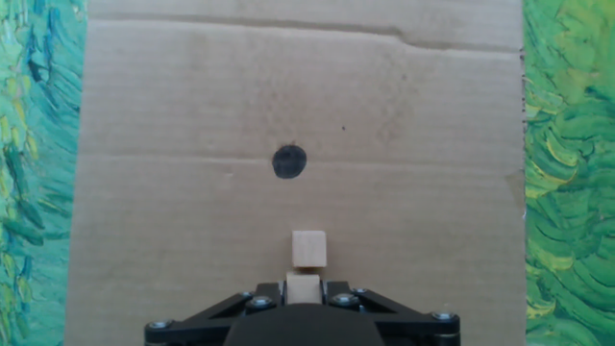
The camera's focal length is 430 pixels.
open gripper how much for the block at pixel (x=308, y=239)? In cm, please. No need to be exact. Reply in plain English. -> The estimated width of the block at pixel (x=308, y=239) is 2 cm.
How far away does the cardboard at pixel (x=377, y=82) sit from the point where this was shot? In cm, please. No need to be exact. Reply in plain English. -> The depth of the cardboard at pixel (x=377, y=82) is 28 cm.
